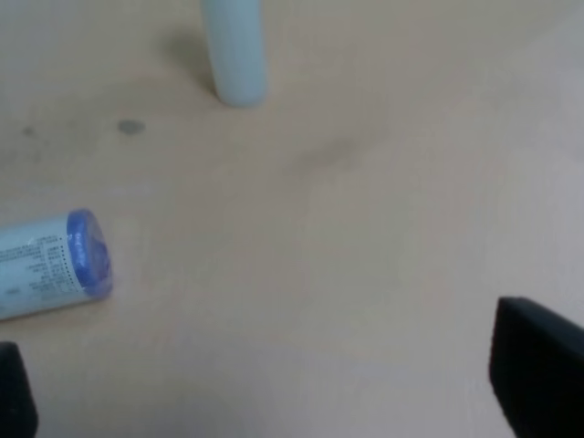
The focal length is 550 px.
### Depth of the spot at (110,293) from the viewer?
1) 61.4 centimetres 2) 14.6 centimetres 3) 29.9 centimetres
3) 29.9 centimetres

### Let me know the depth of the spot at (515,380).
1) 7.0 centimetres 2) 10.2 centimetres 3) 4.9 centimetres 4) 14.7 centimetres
2) 10.2 centimetres

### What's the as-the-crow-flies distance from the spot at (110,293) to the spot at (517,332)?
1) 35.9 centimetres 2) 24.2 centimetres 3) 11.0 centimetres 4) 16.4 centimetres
2) 24.2 centimetres

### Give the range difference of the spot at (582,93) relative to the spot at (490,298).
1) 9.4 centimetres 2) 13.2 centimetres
1) 9.4 centimetres

